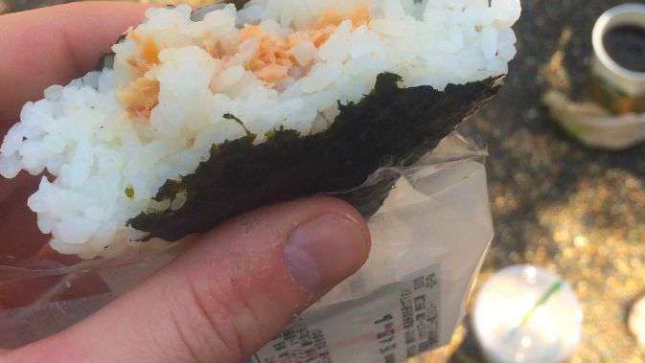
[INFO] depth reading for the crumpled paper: 0.924 m
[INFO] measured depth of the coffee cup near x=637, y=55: 0.954 m
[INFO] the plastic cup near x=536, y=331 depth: 0.862 m
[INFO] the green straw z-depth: 0.859 m
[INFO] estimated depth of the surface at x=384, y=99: 0.552 m
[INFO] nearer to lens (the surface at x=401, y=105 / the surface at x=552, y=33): the surface at x=401, y=105
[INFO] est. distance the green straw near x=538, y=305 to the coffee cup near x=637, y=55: 0.257 m
